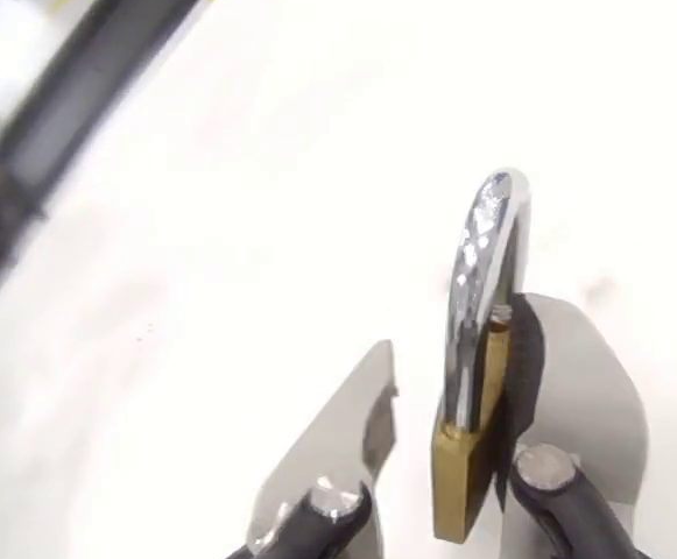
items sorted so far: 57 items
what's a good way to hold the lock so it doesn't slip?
grip it firmly by its body
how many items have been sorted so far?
57 items
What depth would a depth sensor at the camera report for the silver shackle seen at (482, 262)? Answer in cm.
9.5 cm
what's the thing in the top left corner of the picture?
it's a blurry, long dark bar or tube running diagonally.
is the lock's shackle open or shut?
it's open
